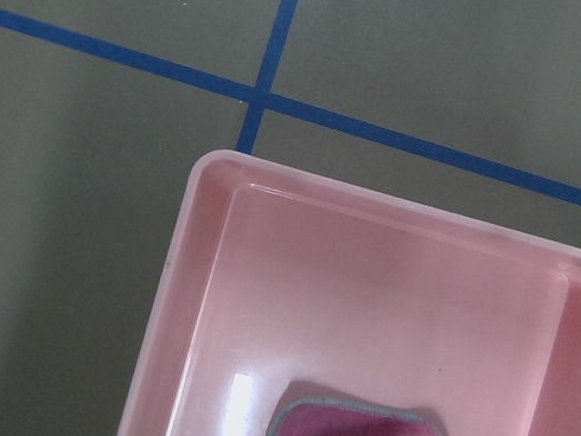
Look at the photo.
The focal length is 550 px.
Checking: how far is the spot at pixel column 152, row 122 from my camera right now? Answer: Approximately 33.4 centimeters.
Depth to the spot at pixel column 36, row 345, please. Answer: Approximately 33.7 centimeters.
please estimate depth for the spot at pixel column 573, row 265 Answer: Approximately 29.8 centimeters.
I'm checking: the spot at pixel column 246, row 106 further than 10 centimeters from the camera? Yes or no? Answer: Yes.
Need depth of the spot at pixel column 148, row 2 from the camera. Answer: Approximately 33.3 centimeters.
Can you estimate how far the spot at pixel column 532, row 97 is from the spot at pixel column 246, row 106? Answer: Approximately 17.9 centimeters.
